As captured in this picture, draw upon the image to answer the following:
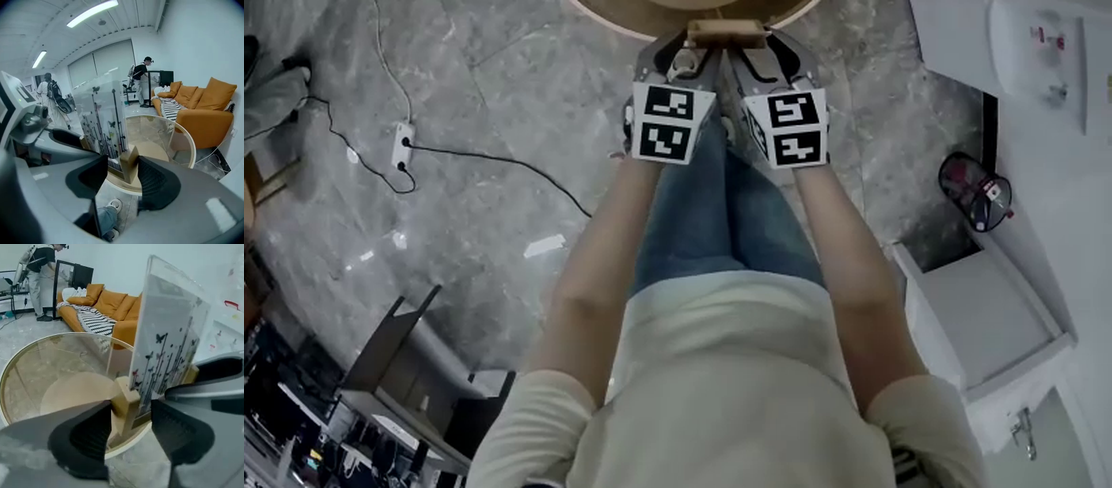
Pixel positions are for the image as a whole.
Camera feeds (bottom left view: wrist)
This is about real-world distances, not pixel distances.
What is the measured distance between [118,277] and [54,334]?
1.171 meters

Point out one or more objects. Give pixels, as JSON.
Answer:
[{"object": "clear panel", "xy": [169, 333]}]

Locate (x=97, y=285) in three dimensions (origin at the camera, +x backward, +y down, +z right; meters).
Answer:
(-1.358, -1.231, -0.398)

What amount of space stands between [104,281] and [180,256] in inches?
46.68

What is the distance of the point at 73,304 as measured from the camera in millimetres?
1297

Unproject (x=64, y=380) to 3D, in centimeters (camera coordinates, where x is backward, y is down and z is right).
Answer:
(-60.8, 9.6, -33.5)

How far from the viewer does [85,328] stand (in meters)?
0.852

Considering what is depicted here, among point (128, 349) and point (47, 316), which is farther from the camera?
point (47, 316)

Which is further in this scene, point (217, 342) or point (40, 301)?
point (40, 301)

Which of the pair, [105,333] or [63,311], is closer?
[105,333]

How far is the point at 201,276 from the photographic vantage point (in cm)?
55.3

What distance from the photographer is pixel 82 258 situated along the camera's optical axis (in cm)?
148.0

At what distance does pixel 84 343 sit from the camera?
2.001 ft

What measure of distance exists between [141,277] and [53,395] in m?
1.339

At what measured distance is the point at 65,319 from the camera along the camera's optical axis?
125.6 cm

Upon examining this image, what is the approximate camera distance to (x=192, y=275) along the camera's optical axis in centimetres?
60.0

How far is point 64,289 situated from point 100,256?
838 mm

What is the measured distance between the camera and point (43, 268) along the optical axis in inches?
45.29
